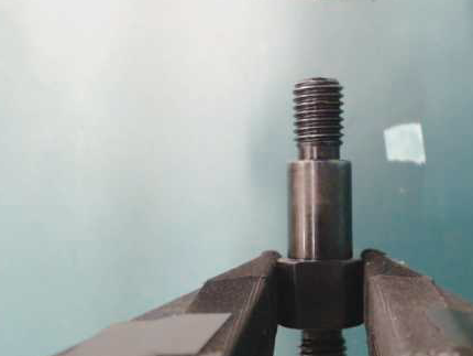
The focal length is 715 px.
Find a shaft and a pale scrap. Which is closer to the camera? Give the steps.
Shaft: at (318, 212), depth ≈ 14.6 cm
Pale scrap: at (405, 142), depth ≈ 19.7 cm
Depths: 14.6 < 19.7
Answer: shaft
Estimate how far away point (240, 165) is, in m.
0.202
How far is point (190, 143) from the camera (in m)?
0.204
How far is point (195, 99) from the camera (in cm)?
20.6
